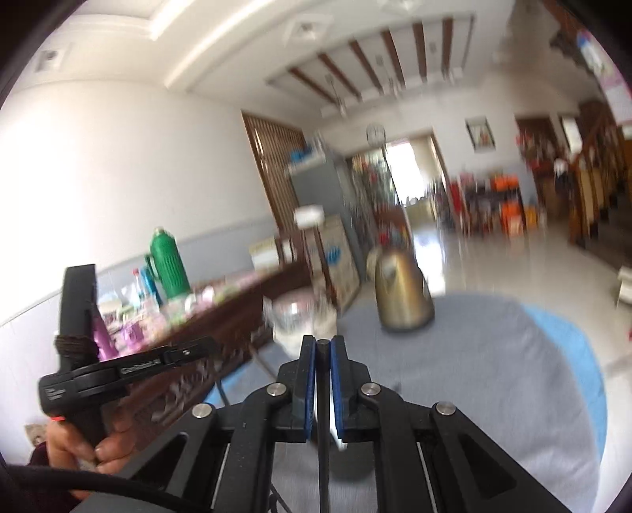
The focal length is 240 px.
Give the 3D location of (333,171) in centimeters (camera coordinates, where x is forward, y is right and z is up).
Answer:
(283.8, 17.4, 133.3)

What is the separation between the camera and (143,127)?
4.198ft

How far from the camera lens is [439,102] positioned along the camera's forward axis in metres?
3.19

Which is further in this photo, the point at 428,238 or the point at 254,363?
the point at 428,238

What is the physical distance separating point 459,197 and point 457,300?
392.5 centimetres

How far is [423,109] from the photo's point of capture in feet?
11.13

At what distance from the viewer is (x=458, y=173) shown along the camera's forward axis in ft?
11.86

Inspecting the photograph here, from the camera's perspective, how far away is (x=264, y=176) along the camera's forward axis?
2.67 metres

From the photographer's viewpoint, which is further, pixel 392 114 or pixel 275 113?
pixel 392 114

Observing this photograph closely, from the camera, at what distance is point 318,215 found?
246.7 cm

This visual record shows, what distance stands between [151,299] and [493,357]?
1174 mm

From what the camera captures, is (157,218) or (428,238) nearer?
(157,218)

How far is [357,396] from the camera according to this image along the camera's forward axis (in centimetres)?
7.7

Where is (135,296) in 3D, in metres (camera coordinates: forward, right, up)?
(1.083, -1.048, -0.104)

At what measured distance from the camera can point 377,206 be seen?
14.717 feet

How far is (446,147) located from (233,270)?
162.72 inches

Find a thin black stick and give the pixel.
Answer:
(324,441)

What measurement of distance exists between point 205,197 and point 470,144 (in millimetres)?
4360
